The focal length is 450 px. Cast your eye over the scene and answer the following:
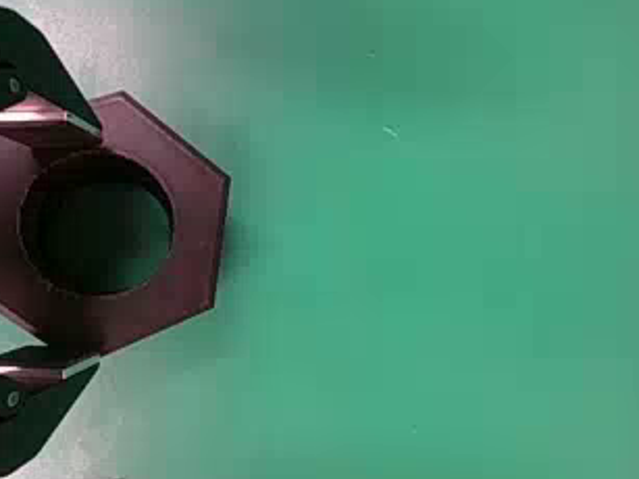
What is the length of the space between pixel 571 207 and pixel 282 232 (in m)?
0.188

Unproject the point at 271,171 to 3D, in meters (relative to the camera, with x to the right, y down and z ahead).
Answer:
(-0.026, -0.037, 0.243)

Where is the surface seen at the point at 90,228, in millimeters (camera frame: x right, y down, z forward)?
(-113, -6, 215)

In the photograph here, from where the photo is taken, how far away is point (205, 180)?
6.17 inches

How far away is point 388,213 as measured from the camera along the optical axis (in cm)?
25.8

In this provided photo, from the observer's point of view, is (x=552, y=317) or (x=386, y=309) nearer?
(x=386, y=309)

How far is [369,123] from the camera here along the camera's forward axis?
259 millimetres

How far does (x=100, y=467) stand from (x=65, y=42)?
21.2cm

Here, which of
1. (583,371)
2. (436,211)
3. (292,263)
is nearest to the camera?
(292,263)

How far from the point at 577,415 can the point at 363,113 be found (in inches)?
9.00

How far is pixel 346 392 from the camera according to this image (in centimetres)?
24.4

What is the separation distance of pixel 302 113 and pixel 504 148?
0.127 m

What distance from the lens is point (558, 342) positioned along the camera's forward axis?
286 millimetres

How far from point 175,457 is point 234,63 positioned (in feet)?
0.681

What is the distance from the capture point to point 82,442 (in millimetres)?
209

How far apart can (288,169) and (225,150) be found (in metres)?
0.035

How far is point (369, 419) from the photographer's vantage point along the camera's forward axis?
0.246 metres

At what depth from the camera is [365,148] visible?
25.7cm

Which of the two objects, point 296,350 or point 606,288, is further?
point 606,288

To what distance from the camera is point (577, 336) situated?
290mm

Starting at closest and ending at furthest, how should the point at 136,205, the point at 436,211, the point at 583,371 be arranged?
the point at 136,205, the point at 436,211, the point at 583,371

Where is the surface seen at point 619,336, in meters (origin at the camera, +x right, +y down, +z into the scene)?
(0.195, 0.063, 0.301)

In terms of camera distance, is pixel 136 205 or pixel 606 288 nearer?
pixel 136 205
